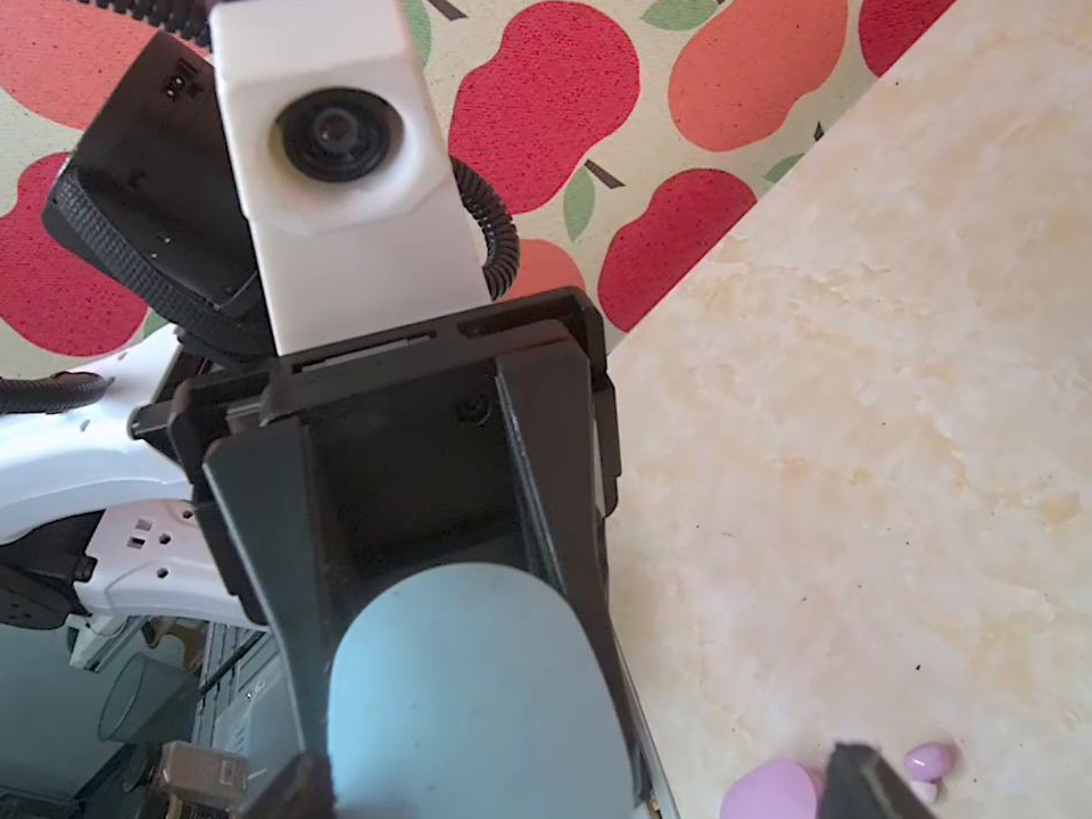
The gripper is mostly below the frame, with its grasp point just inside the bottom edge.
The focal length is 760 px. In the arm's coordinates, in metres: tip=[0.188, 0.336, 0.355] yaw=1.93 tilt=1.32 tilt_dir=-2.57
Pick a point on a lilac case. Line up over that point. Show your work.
Lilac case: at (771, 815)
Spot straight below the gripper: (578, 795)
Error right in the image ≈ -0.134 m (as if seen from straight overhead; perspective puts the point's pixel right of the landing spot)
Error up in the image ≈ 0.094 m (as if seen from straight overhead; perspective puts the point's pixel below the landing spot)
Image right, in the arm's axes = (cos(yaw), sin(yaw)) = (cos(1.93), sin(1.93)) = (-0.352, 0.936)
Image up, in the arm's axes = (-sin(yaw), cos(yaw)) = (-0.936, -0.352)
Move = error right × image right + error up × image up = -0.134 × (-0.352, 0.936) + 0.094 × (-0.936, -0.352) = (-0.041, -0.159) m
New position = tip + move = (0.188, 0.336) + (-0.041, -0.159) = (0.147, 0.177) m
Distance to move = √((-0.041)² + (-0.159)²) = 0.164 m
Lined up before the move (within 0.02 m)? 0.164 ≥ 0.02, so no
